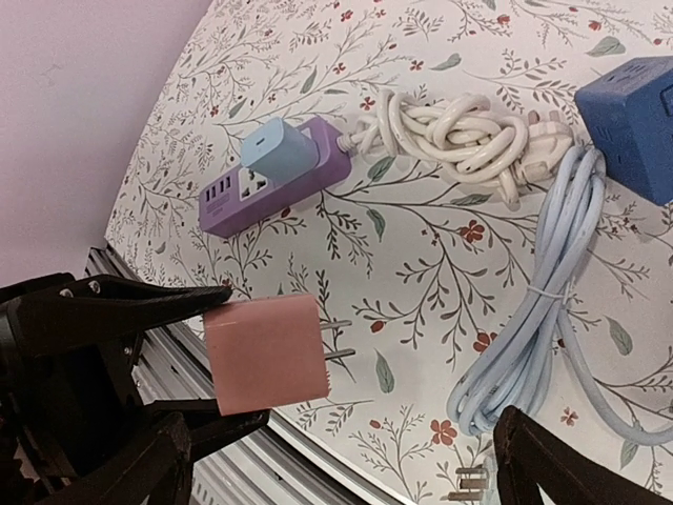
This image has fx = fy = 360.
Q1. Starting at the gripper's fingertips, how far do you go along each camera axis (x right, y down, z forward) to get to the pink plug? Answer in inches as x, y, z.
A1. (-1.0, -0.7, 1.1)

